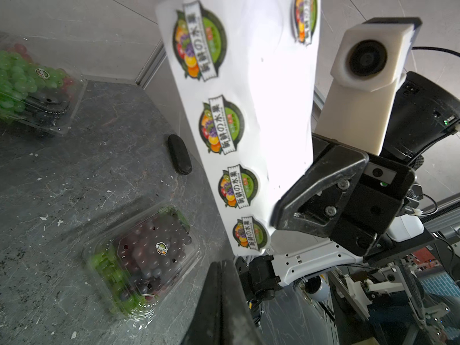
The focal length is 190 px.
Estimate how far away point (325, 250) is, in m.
0.444
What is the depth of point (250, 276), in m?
0.503
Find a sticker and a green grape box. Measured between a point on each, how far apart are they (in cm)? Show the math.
Sticker: at (198, 34), depth ≈ 6.3 cm
Green grape box: at (20, 84), depth ≈ 34.8 cm
Gap across the image ≈ 37.1 cm
Depth gap = 34.8 - 6.3 = 28.5 cm
Straight-line distance = sqrt(gap across the image^2 + depth gap^2) = sqrt(37.1^2 + 28.5^2) = 46.8 cm
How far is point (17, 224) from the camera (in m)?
0.305
